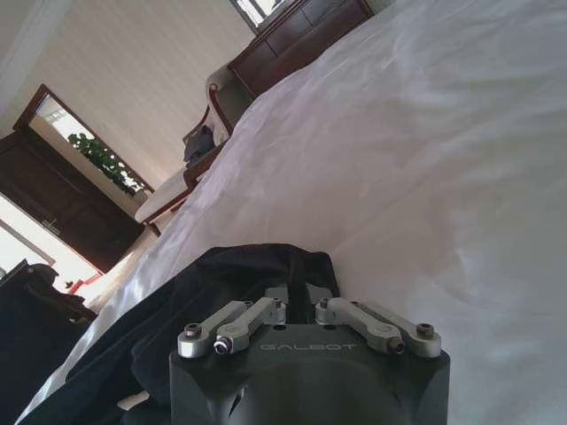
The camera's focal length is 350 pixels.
line length the surface at (227, 173) to the surface at (138, 61) (cm): 338
sensor-to-surface at (463, 178) distance (cm): 27
straight-line distance the surface at (83, 159) to the surface at (463, 178) (cm): 540
the surface at (83, 159) camera distance (cm): 479
depth gap the surface at (138, 61) vs the surface at (227, 173) (cm): 274
distance from the surface at (243, 44) to the surface at (305, 21) (cm): 85
